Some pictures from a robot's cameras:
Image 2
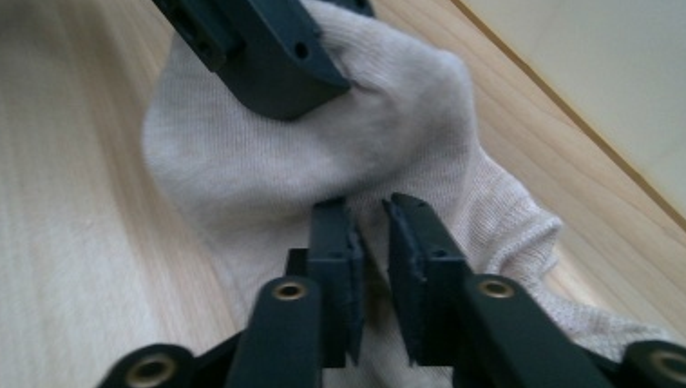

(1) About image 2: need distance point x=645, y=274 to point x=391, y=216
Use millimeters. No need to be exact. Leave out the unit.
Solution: 90
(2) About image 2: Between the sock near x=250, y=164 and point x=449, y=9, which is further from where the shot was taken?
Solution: point x=449, y=9
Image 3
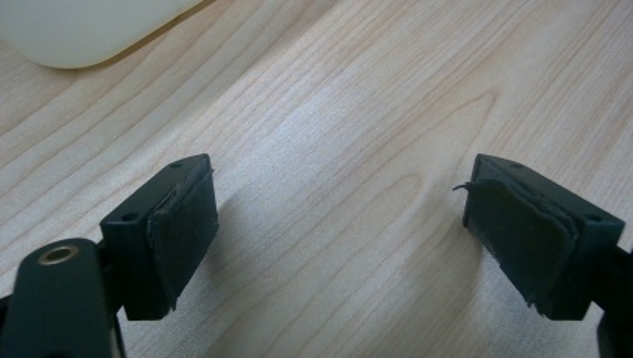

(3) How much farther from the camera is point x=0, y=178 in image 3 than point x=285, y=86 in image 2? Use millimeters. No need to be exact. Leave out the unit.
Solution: 37
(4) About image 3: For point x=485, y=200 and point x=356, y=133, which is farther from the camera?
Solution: point x=356, y=133
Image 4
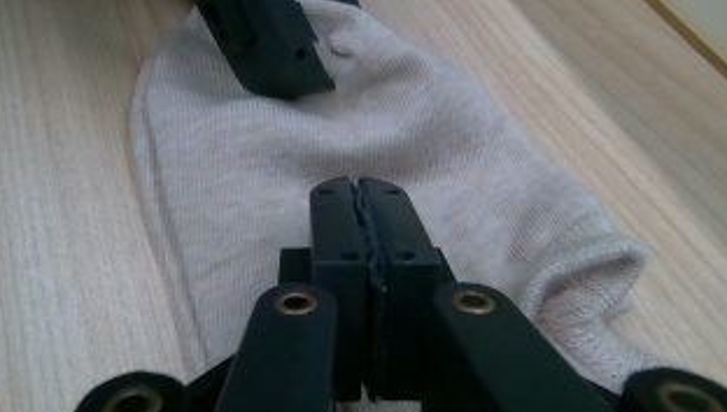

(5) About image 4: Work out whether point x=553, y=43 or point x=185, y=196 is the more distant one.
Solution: point x=553, y=43
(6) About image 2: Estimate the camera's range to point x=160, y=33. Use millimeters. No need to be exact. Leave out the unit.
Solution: 161
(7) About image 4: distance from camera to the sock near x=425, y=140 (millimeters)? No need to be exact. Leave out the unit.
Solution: 111
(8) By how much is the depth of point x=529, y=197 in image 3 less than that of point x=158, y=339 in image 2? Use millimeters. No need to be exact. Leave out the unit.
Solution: 30
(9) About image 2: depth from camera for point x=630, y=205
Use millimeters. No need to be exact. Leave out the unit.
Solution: 133
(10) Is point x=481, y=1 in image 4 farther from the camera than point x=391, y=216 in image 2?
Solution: Yes
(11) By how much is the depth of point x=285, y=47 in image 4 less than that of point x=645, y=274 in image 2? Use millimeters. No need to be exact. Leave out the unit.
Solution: 21
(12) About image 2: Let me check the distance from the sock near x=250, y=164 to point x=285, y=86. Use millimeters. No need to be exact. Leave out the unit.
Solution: 28
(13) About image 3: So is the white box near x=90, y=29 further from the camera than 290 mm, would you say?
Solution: No
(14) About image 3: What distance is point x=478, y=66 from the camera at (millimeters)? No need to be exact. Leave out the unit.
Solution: 129
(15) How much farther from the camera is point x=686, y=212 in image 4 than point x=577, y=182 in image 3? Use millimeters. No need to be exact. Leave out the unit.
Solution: 26
